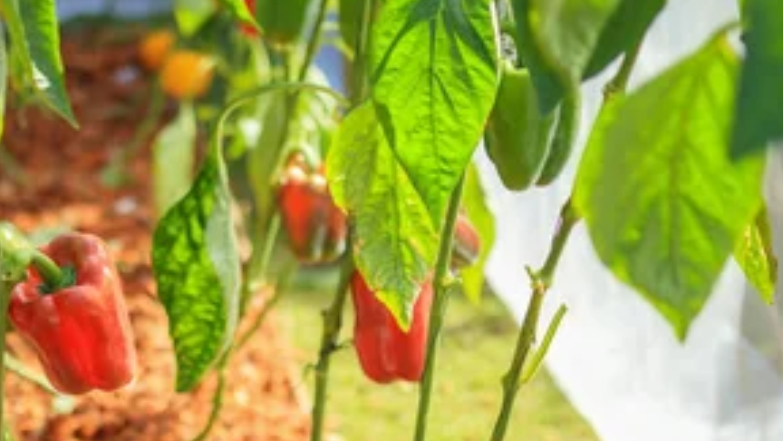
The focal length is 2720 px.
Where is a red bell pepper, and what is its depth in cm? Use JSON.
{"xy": [77, 319], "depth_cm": 162.4}
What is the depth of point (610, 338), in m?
2.38
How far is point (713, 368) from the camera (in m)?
2.20
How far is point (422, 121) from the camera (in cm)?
130.6
